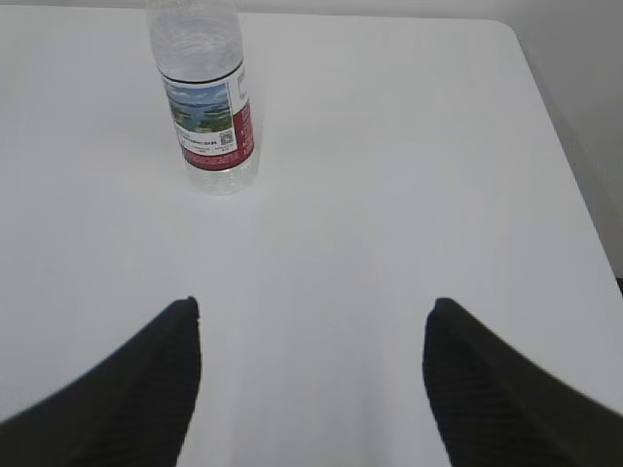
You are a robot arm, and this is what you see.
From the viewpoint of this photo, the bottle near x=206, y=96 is 0.342 metres away.
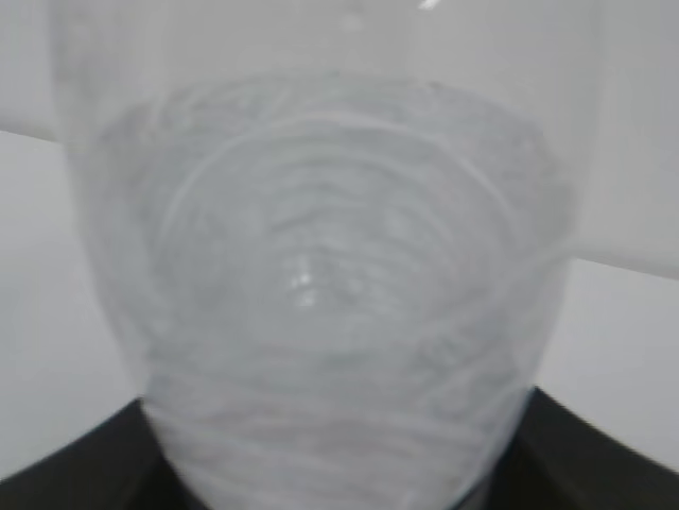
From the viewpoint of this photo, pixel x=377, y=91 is 0.398 metres away.
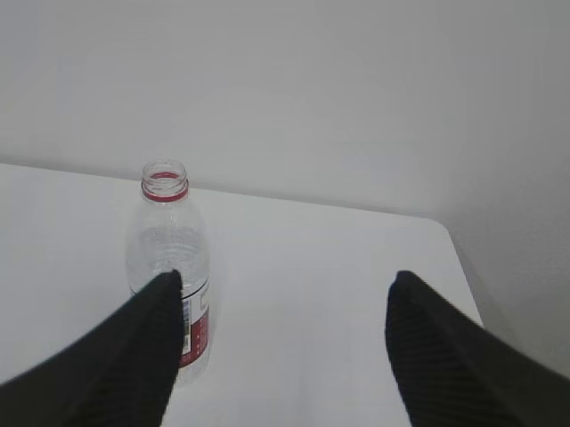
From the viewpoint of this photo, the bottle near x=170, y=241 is 0.311 metres away.
